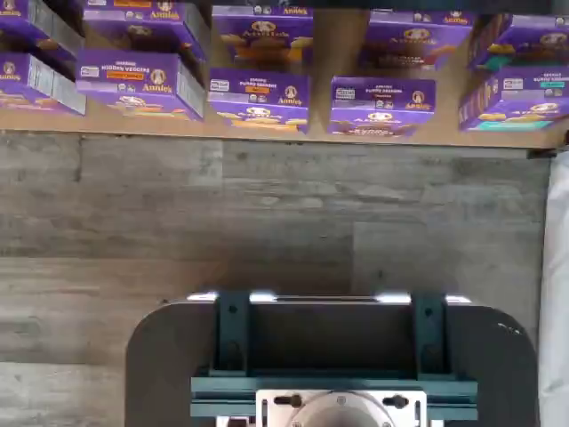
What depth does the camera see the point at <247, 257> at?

Close to 100.1 centimetres.

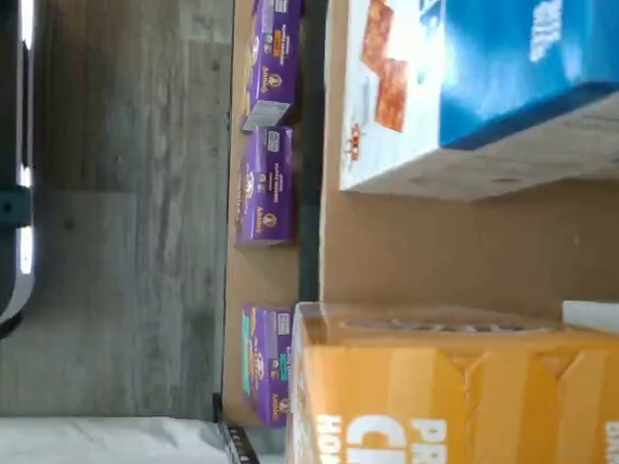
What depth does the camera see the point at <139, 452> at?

Close to 93.5 centimetres.

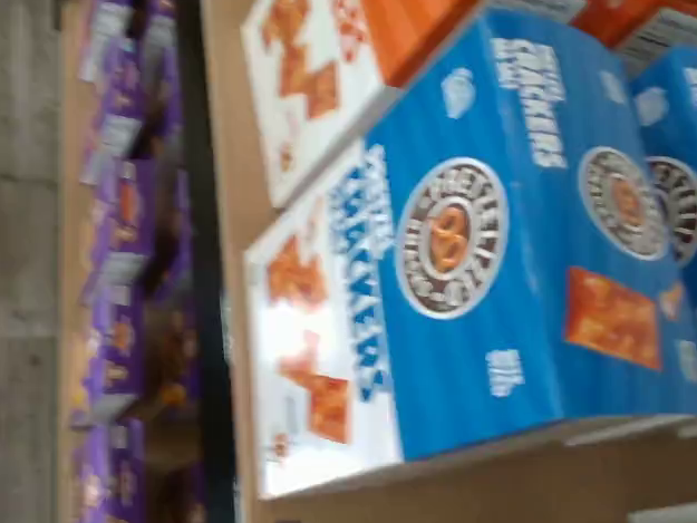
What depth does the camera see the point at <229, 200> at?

Close to 41.3 centimetres.

